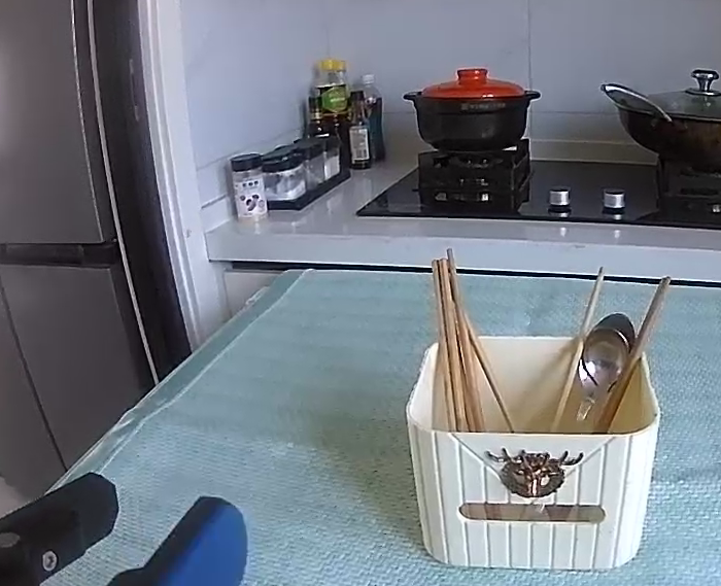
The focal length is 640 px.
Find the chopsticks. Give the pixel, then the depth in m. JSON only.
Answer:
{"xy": [458, 338], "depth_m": 0.481}

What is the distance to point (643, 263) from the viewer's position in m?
0.814

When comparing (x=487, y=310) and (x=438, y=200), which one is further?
(x=438, y=200)

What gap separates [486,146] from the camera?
110.9 cm

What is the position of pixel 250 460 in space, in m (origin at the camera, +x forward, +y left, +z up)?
(0.582, 0.108, -0.156)

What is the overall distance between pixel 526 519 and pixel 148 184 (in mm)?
830

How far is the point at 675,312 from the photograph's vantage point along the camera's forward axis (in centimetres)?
73.7

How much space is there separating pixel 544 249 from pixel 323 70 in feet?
2.527

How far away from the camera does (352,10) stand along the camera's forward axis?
1404 mm

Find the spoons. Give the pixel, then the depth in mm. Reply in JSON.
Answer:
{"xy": [605, 358], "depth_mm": 442}

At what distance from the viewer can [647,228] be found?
0.876 metres

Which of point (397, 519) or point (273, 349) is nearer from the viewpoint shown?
point (397, 519)

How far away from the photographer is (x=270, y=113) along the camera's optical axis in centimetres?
124.7

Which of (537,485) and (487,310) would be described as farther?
(487,310)

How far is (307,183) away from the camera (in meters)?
1.191

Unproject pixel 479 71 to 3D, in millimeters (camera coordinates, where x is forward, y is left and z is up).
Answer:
(1110, -207, 412)

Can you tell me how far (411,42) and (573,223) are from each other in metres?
0.696

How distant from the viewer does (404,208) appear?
1.059m

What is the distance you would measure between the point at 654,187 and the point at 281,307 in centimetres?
71.0
